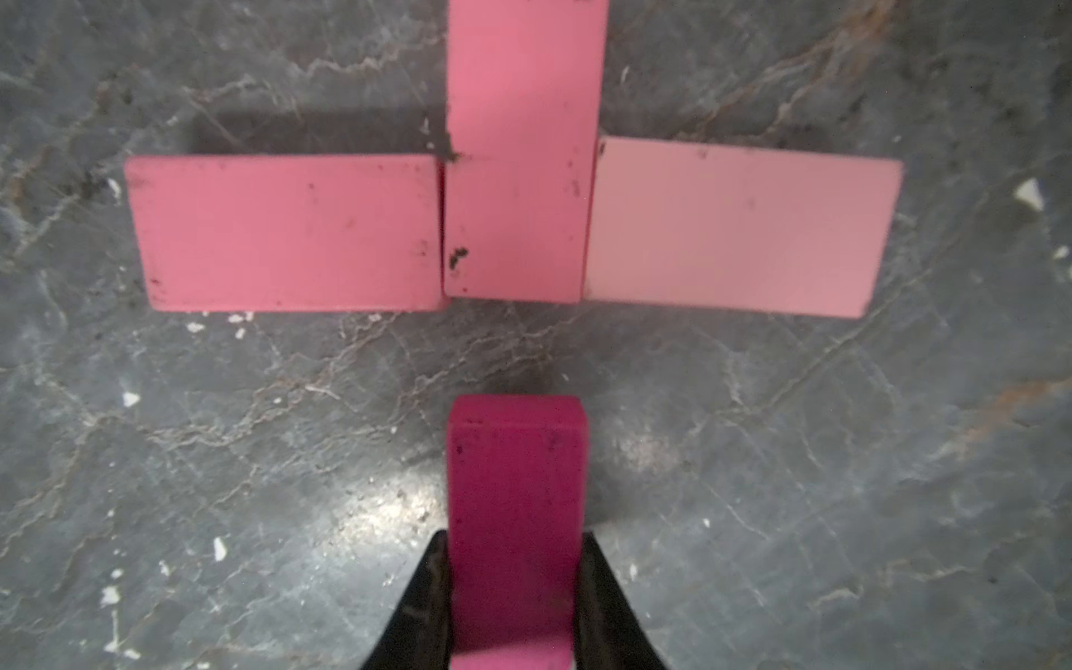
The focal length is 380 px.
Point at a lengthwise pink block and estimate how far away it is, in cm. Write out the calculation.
Location: (723, 226)
Edges: (592, 217), (884, 240)
Span in the image = √((884 - 592)² + (240 - 217)²) = 293 px
Real span ≈ 6.0 cm
Depth = focal length × real span / span in the image = 380 × 6.0 / 293 = 7.8 cm
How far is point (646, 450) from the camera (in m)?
0.10
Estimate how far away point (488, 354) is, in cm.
9.5
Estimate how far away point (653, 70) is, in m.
0.08
